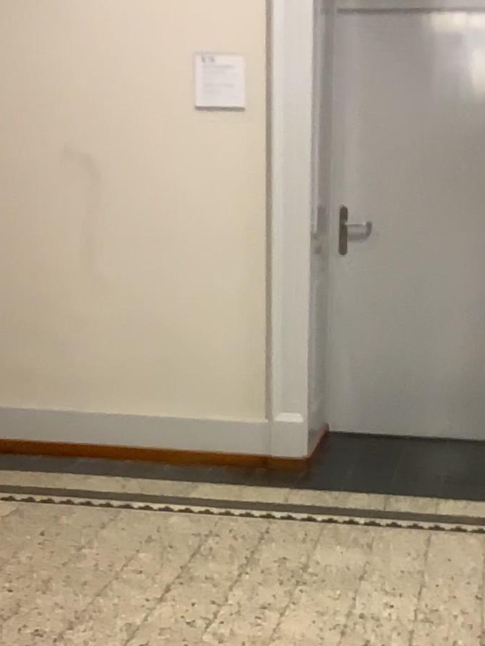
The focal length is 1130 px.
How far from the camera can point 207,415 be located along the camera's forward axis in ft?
16.3

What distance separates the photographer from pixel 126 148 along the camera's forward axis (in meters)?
4.88

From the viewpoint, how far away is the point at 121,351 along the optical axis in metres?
5.02

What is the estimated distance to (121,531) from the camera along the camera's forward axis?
4096 mm

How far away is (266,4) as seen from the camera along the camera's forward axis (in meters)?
4.64

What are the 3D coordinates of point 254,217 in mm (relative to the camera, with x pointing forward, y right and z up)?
(4819, 56, 442)

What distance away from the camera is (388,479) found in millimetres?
4721

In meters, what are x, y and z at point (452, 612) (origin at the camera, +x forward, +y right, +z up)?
(3.39, 0.65, -0.89)

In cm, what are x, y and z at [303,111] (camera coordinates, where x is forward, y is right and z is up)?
(471, 25, 87)

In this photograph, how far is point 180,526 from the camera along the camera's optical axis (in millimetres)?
4164

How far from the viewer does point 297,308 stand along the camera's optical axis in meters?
4.84

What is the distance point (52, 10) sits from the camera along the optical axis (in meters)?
4.87
